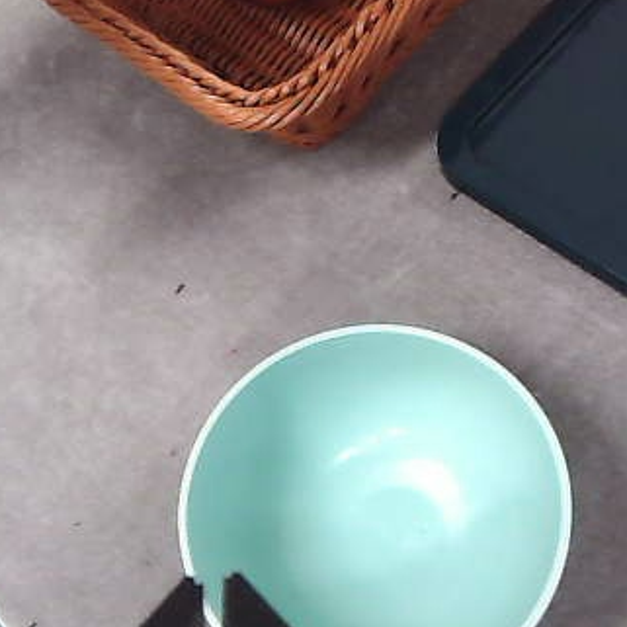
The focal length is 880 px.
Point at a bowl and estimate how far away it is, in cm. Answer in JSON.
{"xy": [377, 479], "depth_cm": 32.4}
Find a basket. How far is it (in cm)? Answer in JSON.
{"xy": [217, 36], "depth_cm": 42.9}
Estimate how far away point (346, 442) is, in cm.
32.0
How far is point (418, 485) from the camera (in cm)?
32.1
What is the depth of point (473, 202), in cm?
35.7
